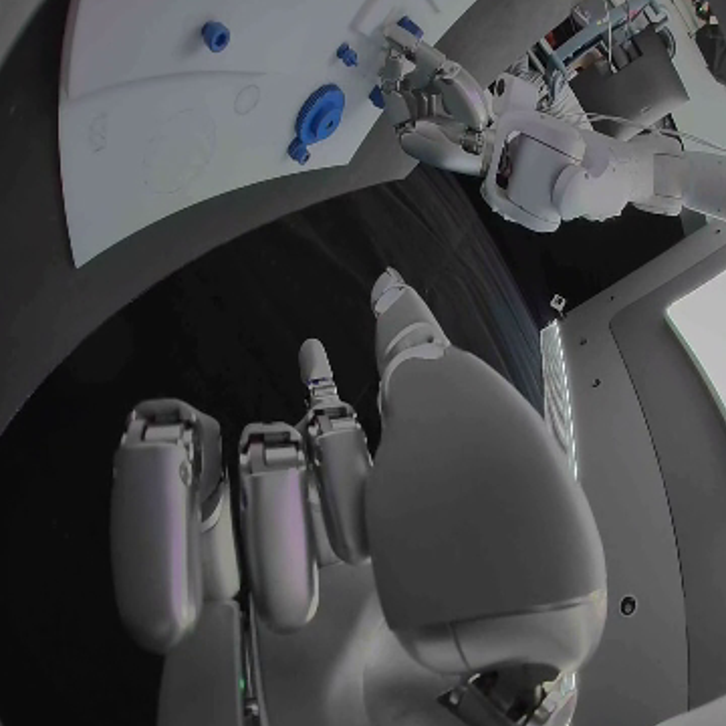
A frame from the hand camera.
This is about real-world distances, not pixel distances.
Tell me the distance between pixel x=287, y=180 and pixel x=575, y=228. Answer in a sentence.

In the real scene, pixel x=287, y=180 and pixel x=575, y=228 are separated by 2.89 m, point to point.

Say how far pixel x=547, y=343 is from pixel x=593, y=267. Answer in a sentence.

The distance of pixel x=547, y=343 from pixel x=593, y=267 is about 0.85 m.

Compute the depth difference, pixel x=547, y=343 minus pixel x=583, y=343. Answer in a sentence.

The camera's distance to pixel x=547, y=343 is greater than its distance to pixel x=583, y=343 by 0.41 m.

